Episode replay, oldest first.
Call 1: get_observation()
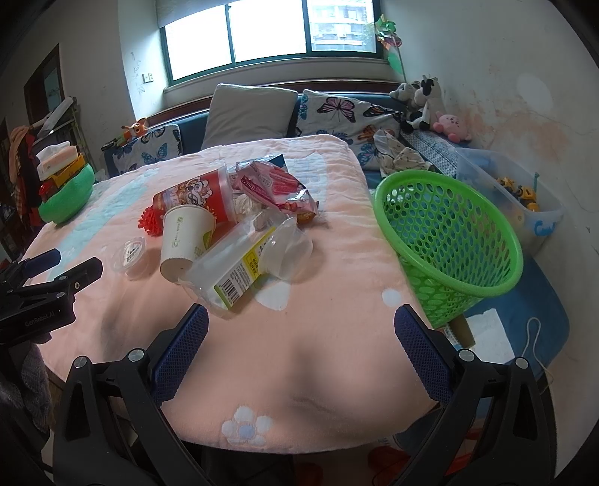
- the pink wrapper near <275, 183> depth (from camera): 283 millimetres
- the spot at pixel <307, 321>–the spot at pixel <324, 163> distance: 357 millimetres
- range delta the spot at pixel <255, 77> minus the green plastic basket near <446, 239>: 1150 millimetres
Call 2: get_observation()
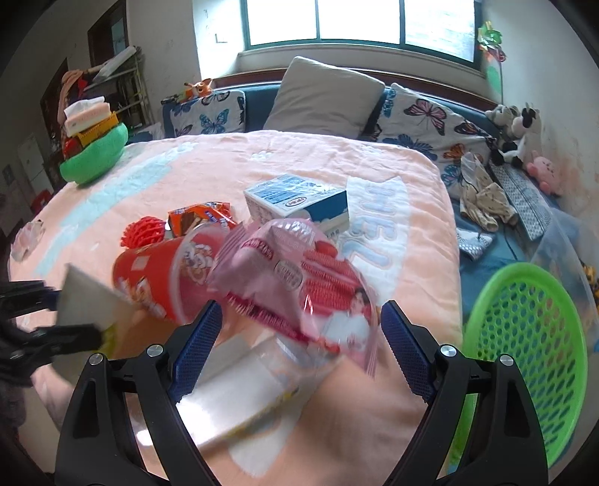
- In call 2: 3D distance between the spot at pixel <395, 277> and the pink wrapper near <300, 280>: 121 millimetres
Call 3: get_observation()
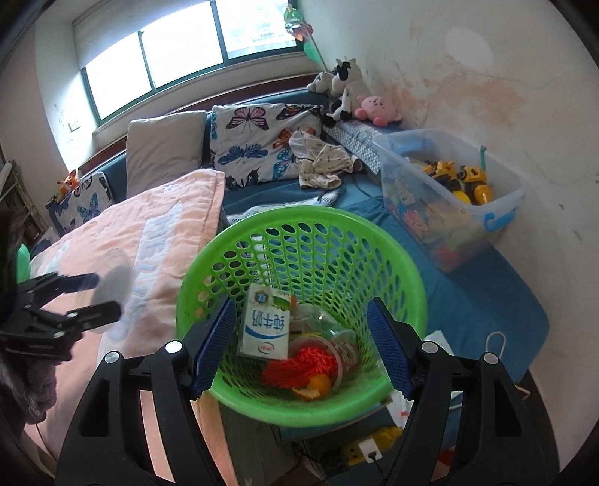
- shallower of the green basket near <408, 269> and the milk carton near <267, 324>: the green basket
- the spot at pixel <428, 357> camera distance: 66 millimetres
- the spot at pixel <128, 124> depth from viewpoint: 1377 millimetres
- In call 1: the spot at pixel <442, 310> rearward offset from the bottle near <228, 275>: 72 millimetres
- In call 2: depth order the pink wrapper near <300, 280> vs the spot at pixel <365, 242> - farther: the spot at pixel <365, 242>
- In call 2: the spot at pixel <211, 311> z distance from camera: 100 millimetres
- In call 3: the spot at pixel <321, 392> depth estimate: 234 millimetres
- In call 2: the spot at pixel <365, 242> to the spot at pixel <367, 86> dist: 996 millimetres
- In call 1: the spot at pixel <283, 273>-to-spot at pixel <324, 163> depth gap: 233 millimetres
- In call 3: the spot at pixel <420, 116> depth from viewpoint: 752 millimetres
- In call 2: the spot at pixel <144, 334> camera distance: 161 millimetres
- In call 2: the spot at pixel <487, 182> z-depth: 744 millimetres
